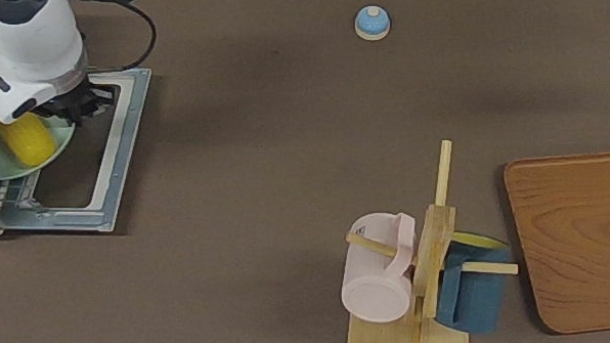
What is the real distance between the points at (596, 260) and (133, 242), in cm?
66.9
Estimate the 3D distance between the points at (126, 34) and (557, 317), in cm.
85.6
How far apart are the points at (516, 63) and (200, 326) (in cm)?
67.5
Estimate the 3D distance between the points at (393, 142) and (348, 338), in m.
0.316
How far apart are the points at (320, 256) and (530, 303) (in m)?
0.300
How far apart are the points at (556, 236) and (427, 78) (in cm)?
34.1
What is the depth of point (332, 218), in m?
0.943
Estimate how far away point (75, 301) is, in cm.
86.5
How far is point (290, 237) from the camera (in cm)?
92.5
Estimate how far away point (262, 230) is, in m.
0.930
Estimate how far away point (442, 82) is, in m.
1.097
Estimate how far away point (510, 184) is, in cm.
97.3
